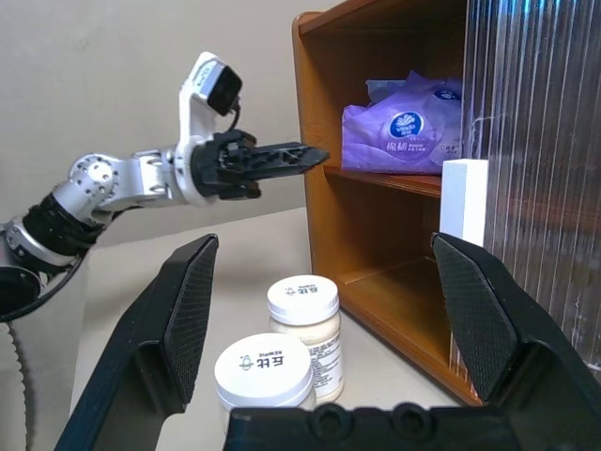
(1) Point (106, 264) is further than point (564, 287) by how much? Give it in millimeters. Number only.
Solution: 420
